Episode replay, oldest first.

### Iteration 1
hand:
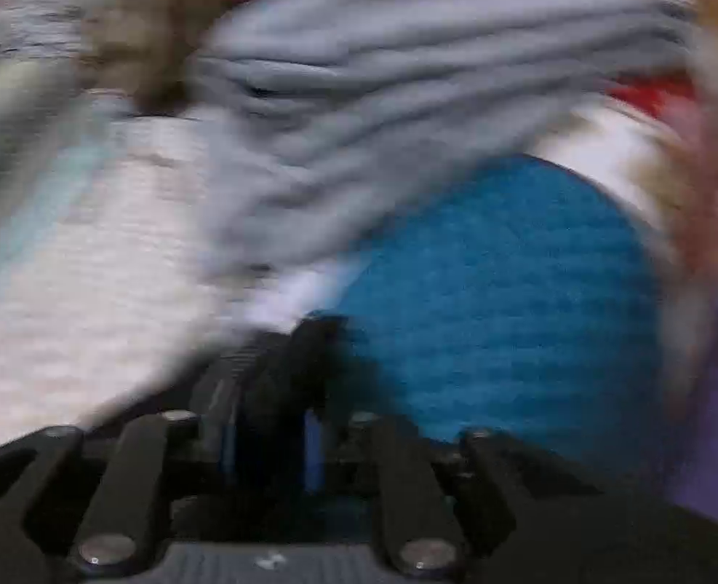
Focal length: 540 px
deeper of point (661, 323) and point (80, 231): Point (80, 231)

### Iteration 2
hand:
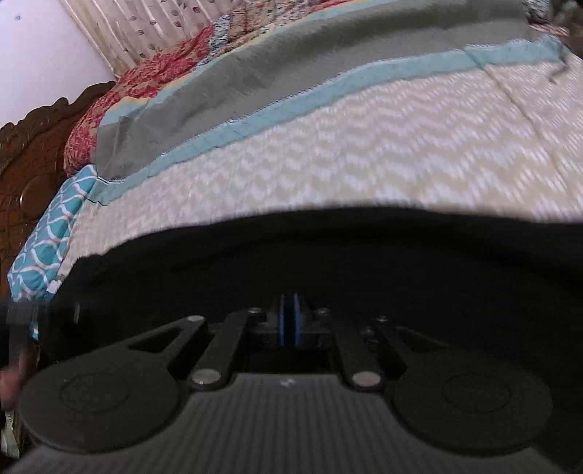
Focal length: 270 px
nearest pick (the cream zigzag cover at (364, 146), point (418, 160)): Point (418, 160)
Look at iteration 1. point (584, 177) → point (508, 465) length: 17.4 cm

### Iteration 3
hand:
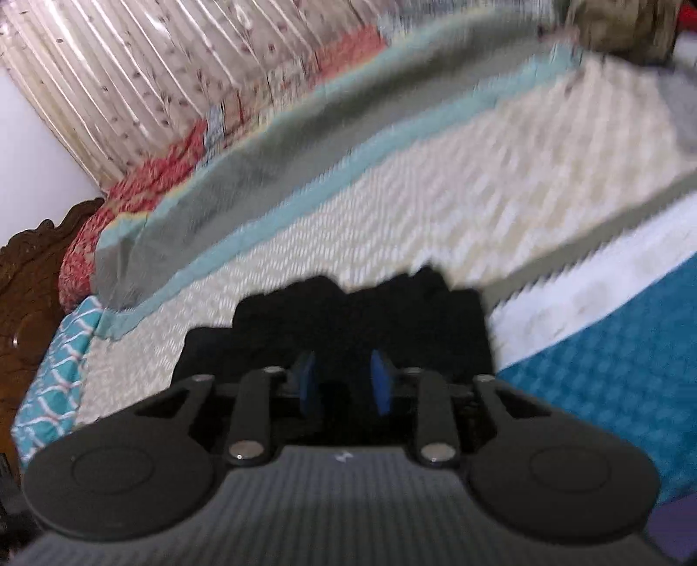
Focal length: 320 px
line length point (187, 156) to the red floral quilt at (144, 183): 23.3 cm
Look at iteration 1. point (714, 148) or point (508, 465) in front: Point (508, 465)
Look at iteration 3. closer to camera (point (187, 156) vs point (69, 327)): Point (69, 327)
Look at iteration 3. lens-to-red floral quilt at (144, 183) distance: 105.5 cm
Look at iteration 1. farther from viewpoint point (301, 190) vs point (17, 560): Point (301, 190)
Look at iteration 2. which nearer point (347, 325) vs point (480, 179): Point (347, 325)
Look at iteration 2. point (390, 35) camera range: 41.0 cm
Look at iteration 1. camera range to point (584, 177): 21.9 cm
